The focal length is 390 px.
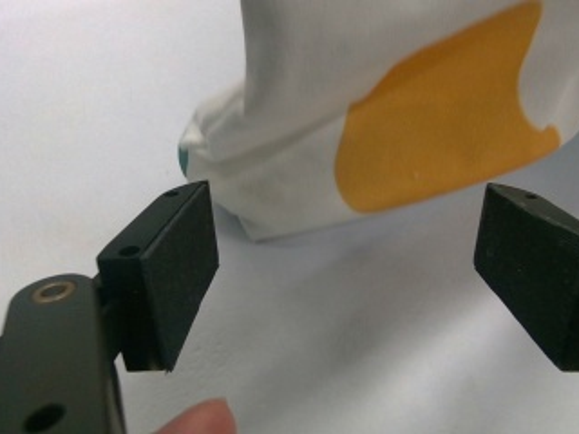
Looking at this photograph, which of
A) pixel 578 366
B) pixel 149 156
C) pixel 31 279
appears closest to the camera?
pixel 578 366

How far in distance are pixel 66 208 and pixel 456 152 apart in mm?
188

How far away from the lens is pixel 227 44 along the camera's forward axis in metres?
0.293

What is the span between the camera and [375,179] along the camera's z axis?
0.491 feet

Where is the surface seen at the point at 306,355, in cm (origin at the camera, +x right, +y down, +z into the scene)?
(0.8, 5.9, 16.7)

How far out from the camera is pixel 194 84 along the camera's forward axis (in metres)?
0.266

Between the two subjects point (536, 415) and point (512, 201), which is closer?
point (512, 201)

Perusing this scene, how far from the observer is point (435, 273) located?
188mm

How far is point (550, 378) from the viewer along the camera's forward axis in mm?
162

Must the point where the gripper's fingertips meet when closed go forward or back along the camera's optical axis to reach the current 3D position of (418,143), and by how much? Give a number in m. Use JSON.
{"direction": "forward", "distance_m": 0.035}

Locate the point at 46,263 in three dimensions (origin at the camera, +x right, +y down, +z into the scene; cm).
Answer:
(-11.2, 2.1, 19.0)

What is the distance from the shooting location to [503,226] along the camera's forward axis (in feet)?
0.311

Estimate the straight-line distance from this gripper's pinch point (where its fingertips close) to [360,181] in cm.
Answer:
4.7

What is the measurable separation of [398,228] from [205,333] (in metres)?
0.108

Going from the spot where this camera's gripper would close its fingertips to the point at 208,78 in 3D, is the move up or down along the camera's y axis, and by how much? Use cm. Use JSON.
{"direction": "up", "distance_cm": 8.9}

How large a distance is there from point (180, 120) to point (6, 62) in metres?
0.131

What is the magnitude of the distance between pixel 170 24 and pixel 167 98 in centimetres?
8.8

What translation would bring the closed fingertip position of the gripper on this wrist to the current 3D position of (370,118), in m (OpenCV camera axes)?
(0.015, -0.030, 0.029)

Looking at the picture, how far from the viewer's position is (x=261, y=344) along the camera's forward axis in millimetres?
170

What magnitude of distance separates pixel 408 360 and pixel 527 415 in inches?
2.08

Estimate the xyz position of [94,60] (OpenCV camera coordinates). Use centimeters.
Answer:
(-13.2, -10.7, 27.7)

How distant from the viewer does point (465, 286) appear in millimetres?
185

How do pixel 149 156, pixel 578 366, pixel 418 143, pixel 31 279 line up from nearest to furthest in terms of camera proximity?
pixel 578 366 < pixel 418 143 < pixel 31 279 < pixel 149 156

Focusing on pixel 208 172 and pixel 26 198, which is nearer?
pixel 208 172

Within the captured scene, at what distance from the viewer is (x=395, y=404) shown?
0.157 m

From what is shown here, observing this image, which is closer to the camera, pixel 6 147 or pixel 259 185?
pixel 259 185

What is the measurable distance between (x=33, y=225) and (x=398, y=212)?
0.185 meters
